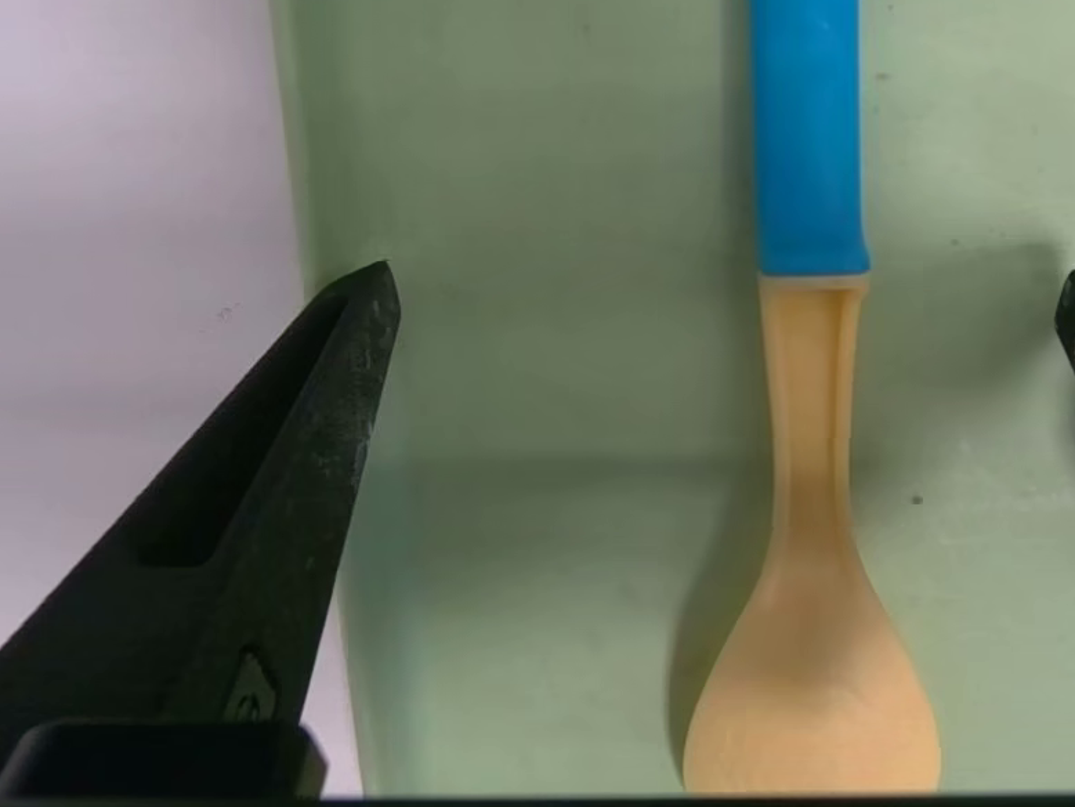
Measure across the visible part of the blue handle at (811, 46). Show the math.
Physical size ≈ 1.4 cm
Edge pixels: (752, 48), (856, 45)
Size in pixels = sqrt((856 - 752)^2 + (48 - 45)^2) = 104 px
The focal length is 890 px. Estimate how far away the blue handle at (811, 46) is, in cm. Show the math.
Distance = focal length * physical size / size in pixels = 890 * 1.4 / 104 = 12.0 cm
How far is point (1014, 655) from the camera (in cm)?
14.6
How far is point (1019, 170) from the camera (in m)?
0.130
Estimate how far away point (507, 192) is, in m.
0.134
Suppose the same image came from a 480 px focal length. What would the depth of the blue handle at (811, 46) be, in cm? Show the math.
Distance = focal length * physical size / size in pixels = 480 * 1.4 / 104 = 6.5 cm
